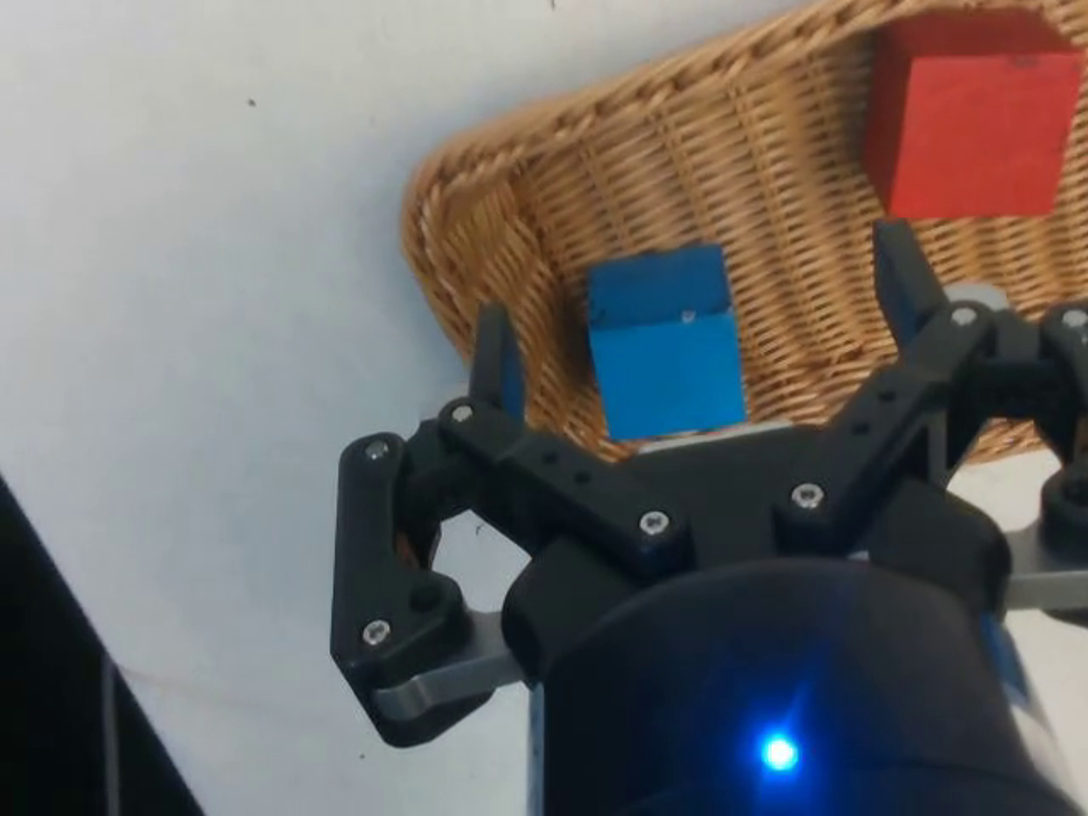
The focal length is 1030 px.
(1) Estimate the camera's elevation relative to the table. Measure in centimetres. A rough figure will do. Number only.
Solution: 36
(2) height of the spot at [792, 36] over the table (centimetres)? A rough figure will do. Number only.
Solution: 6
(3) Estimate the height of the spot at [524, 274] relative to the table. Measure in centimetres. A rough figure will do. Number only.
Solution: 3
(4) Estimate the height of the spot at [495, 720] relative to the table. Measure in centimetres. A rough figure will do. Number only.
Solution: 0
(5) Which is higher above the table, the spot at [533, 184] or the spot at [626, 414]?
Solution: spot at [626, 414]
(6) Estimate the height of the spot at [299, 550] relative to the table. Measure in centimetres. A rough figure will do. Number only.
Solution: 0
